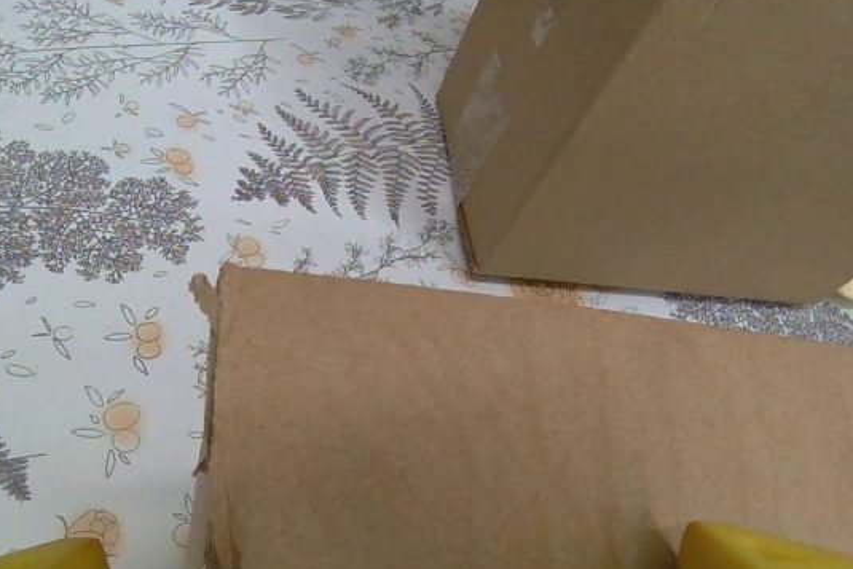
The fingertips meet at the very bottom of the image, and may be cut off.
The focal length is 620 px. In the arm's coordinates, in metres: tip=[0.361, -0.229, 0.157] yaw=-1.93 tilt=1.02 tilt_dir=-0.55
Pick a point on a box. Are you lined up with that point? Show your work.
Box: pixel (662, 115)
Where the gripper would land if it went straight down: (387, 562)
Error right in the image ≈ 0.117 m
Error up in the image ≈ 0.168 m
Image right, in the arm's axes = (cos(yaw), sin(yaw)) = (cos(-1.93), sin(-1.93)) = (-0.352, -0.936)
Image up, in the arm's axes = (-sin(yaw), cos(yaw)) = (0.936, -0.352)
Move = error right × image right + error up × image up = 0.117 × (-0.352, -0.936) + 0.168 × (0.936, -0.352) = (0.116, -0.169) m
Target = tip + move = (0.361, -0.229) + (0.116, -0.169) = (0.477, -0.398) m
Distance to move = √(0.116² + (-0.169)²) = 0.205 m
Lined up (within 0.02 m)? 0.205 ≥ 0.02, so no
